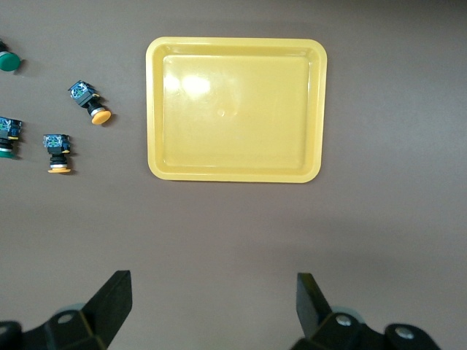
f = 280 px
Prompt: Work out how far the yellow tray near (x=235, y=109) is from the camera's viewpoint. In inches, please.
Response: 22.0 inches

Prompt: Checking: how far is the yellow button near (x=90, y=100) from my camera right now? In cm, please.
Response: 53.7 centimetres

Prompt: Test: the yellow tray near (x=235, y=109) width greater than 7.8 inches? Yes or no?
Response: Yes

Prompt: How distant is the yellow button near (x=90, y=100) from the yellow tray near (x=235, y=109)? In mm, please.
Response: 279 millimetres

